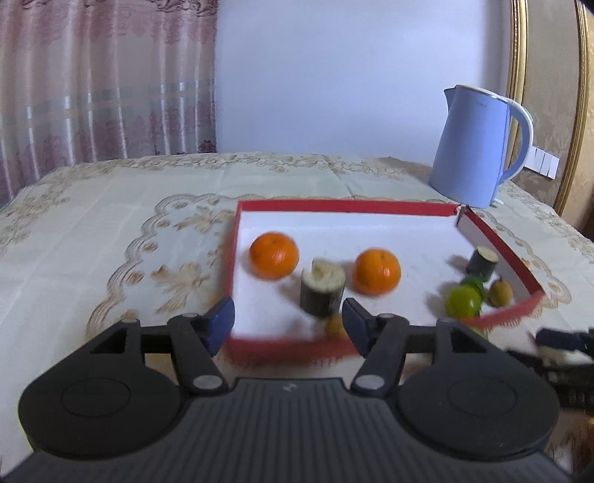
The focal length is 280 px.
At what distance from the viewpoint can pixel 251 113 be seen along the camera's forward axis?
1135 mm

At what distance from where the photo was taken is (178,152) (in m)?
1.11

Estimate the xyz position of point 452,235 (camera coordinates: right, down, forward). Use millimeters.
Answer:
(223, -1, 334)

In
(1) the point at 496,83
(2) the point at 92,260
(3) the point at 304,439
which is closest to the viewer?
(3) the point at 304,439

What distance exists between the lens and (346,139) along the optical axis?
42.84 inches

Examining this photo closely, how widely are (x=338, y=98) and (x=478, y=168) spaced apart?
29.30 inches

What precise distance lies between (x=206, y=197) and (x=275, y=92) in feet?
2.86

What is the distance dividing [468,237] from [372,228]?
0.484 feet

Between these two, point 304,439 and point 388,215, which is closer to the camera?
point 304,439

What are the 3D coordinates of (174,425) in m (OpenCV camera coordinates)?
(-0.024, 0.039, 0.044)

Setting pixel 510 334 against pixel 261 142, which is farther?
pixel 261 142

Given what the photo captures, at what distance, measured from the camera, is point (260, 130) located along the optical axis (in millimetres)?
1165

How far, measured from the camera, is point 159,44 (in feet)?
2.57

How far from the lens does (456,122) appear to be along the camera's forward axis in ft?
1.39

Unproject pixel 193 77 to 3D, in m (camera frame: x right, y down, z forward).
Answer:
(-0.429, -0.700, 1.031)

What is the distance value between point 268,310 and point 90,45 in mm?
961

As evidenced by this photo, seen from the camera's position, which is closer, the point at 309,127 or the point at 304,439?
the point at 304,439

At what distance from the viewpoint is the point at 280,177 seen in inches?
18.50

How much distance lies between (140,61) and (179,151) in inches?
18.35

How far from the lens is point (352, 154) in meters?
1.11

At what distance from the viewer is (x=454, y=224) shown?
353mm

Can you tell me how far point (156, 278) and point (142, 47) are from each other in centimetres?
90.5

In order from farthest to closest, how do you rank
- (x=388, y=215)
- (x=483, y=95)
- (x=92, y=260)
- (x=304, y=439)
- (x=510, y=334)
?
(x=483, y=95), (x=388, y=215), (x=92, y=260), (x=510, y=334), (x=304, y=439)
